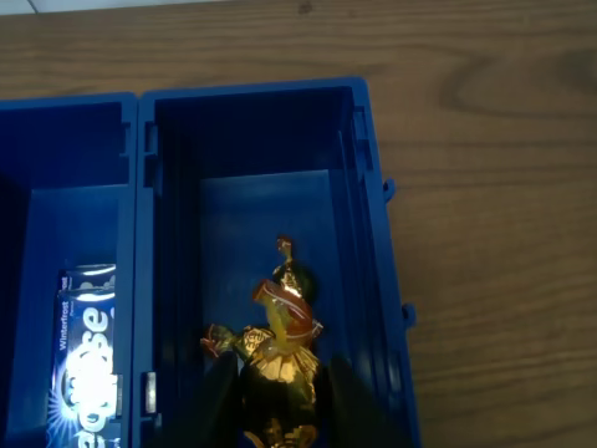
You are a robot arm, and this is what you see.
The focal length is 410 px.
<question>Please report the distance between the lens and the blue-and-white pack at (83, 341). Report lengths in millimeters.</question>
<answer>It's about 176 mm away.</answer>
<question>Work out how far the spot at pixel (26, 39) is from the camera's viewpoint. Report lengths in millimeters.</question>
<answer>Close to 276 mm.</answer>
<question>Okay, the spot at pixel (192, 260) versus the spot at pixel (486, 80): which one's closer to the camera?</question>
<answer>The spot at pixel (192, 260), I think.</answer>
